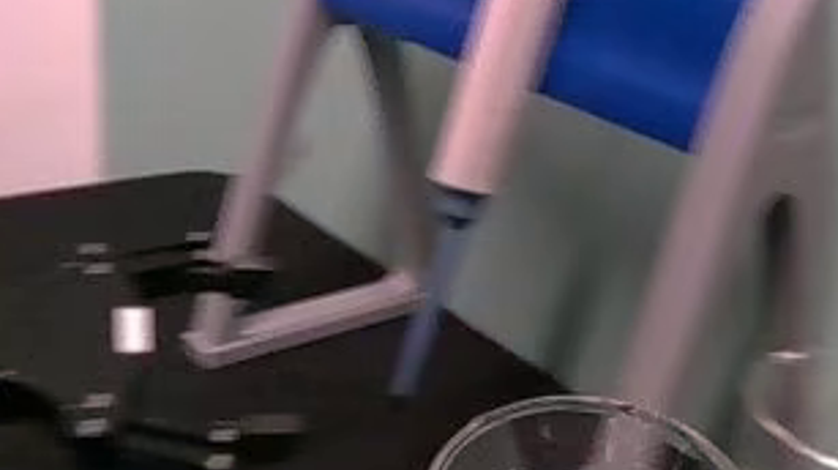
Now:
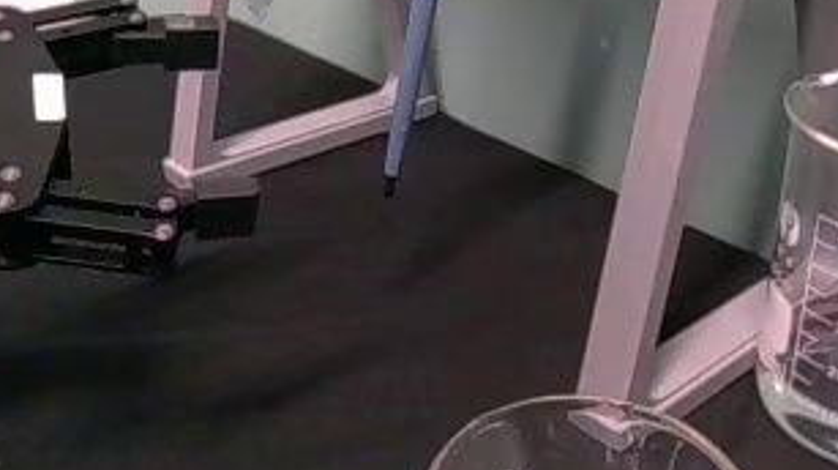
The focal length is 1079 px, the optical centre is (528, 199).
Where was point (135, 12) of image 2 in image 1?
[205, 249]
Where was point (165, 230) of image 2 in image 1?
[221, 461]
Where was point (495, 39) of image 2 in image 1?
[499, 250]
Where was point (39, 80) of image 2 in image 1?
[122, 313]
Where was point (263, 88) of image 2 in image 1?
[281, 261]
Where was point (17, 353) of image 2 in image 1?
out of view
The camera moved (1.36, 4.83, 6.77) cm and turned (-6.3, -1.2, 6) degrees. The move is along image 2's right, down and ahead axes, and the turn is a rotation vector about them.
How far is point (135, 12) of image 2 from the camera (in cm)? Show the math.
Match in image 1: (205, 249)
Lens distortion: small
With the camera's turn undone = (205, 249) rotated by (6.3, 1.2, -6) degrees = (230, 163)
Disparity in y = 163 - 12 = 151 px
Pixels from centre = 163 - 199 = -36 px
Depth = (focal length * move down - pixels from centre * move ahead) / disparity = (1079 * 4.83 - (-36) * 6.77) / 151 = (5211.57 - (-243.72)) / 151 = 5455.29 / 151 = 36.1 cm
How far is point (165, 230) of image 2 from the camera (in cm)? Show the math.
Match in image 1: (221, 461)
Lens distortion: small
With the camera's turn undone = (221, 461) rotated by (6.3, 1.2, -6) degrees = (274, 366)
Disparity in y = 366 - 230 = 136 px
Pixels from centre = 366 - 199 = 167 px
Depth = (focal length * move down - pixels from centre * move ahead) / disparity = (1079 * 4.83 - 167 * 6.77) / 136 = (5211.57 - 1130.59) / 136 = 4080.98 / 136 = 30.0 cm
